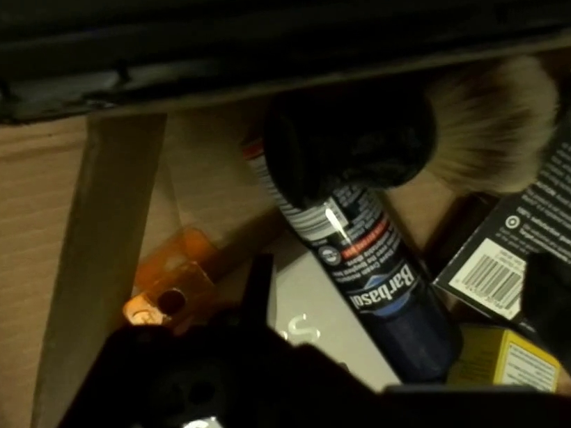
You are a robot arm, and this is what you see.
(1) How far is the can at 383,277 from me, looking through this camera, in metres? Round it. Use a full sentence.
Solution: The z-distance from the camera to the can at 383,277 is 0.20 m.
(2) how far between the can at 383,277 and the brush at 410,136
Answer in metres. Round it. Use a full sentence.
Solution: Going straight from the can at 383,277 to the brush at 410,136 covers 0.06 m.
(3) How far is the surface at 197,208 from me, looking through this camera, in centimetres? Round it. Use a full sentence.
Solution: The camera is separated from the surface at 197,208 by 21 cm.
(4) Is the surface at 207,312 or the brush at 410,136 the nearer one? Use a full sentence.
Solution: Between the surface at 207,312 and the brush at 410,136, the one closer to the camera is the brush at 410,136.
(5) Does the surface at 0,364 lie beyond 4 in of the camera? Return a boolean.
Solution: True
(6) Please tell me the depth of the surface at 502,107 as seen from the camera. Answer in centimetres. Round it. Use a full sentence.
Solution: The surface at 502,107 is at a depth of 17 cm.
